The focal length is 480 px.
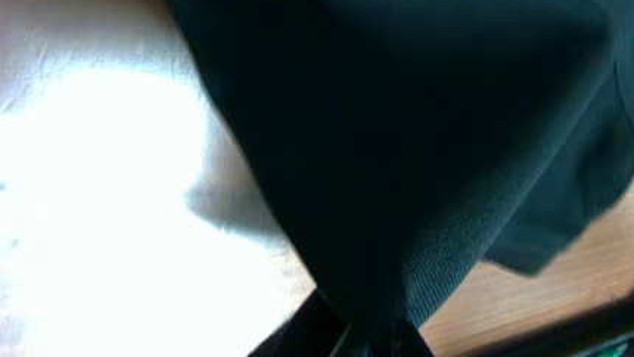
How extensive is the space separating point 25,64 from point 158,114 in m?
0.026

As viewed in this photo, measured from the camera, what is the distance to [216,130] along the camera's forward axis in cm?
12.0

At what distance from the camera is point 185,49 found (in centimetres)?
10.6

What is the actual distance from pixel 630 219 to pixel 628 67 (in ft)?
0.350

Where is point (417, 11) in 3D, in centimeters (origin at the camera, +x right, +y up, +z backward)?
(2.6, 4.3, -12.0)

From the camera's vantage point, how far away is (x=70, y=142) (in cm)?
11.0

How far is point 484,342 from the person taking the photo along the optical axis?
24.8cm

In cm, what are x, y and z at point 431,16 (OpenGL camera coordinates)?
(3.0, 4.3, -12.3)

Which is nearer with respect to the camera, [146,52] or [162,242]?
[146,52]

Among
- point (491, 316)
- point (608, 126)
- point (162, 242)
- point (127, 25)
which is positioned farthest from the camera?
point (491, 316)

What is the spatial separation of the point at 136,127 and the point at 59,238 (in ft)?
0.113

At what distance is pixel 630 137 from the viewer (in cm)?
18.9

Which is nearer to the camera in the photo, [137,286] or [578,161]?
[137,286]

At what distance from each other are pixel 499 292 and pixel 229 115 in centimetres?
16.7

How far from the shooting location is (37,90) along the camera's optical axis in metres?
0.101

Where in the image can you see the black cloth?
(392, 101)

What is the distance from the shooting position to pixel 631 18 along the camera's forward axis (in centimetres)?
15.1

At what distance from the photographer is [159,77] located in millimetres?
108
